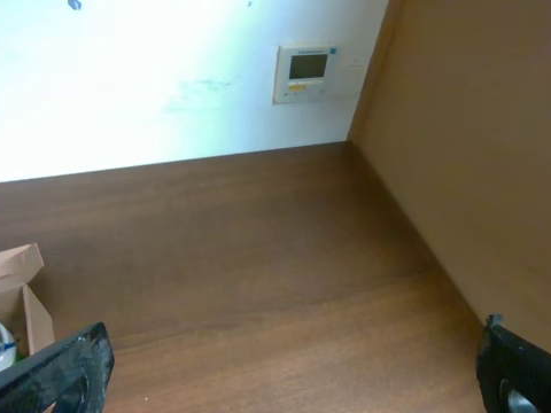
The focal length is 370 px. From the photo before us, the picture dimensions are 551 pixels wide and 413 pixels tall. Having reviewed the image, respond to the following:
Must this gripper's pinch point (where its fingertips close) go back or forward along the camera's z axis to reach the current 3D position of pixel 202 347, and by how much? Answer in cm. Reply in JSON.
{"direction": "forward", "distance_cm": 47.9}

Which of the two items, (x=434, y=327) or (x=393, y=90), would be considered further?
(x=393, y=90)

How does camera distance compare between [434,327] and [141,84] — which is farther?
[141,84]

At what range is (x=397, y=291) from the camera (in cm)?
67.5

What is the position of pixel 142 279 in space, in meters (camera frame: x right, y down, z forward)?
(-0.224, 0.124, 0.644)

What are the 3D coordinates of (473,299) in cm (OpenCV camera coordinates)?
(36.4, 17.2, 66.3)

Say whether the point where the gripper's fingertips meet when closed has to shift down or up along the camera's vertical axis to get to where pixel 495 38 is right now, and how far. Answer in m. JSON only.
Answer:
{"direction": "up", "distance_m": 0.293}

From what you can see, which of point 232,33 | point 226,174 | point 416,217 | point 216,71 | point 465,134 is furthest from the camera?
point 226,174

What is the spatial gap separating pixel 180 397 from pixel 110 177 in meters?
0.480

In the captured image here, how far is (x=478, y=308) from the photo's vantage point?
654 millimetres

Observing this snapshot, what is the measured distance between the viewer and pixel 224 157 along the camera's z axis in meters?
0.881

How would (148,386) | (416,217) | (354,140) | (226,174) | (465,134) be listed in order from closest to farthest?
(148,386) → (465,134) → (416,217) → (226,174) → (354,140)

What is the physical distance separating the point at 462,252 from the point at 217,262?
0.452 metres

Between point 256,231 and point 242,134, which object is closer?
point 256,231

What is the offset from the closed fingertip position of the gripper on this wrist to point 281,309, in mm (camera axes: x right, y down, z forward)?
(7, 139, 535)

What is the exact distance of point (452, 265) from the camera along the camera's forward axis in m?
0.702

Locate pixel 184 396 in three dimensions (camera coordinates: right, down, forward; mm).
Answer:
(-127, 265, 525)

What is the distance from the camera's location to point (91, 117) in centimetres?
72.5

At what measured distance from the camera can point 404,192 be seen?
80.8cm

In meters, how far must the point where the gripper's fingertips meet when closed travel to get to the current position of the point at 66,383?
0.051

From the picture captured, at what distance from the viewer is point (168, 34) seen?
0.659 m

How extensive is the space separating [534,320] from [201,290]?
533mm

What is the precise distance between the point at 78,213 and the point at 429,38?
2.429 feet

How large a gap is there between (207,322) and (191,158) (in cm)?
40.7

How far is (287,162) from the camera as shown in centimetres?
89.5

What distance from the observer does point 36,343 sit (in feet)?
1.592

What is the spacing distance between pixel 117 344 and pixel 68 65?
46.7 centimetres
